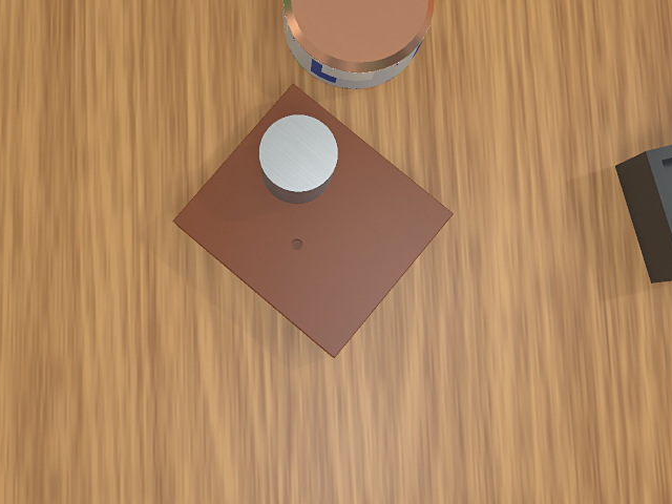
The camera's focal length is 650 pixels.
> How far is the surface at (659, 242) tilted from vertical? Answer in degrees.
0
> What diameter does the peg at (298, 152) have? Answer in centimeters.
4.0
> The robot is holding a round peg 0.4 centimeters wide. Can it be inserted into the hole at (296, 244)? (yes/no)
Yes
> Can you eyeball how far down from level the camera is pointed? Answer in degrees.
82
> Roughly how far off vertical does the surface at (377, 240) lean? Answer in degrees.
90
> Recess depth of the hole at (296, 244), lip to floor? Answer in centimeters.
0.3
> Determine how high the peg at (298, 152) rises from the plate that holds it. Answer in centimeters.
3.4
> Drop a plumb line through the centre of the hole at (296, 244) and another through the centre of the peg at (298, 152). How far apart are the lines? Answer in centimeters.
4.3
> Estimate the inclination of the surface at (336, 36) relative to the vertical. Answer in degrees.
90
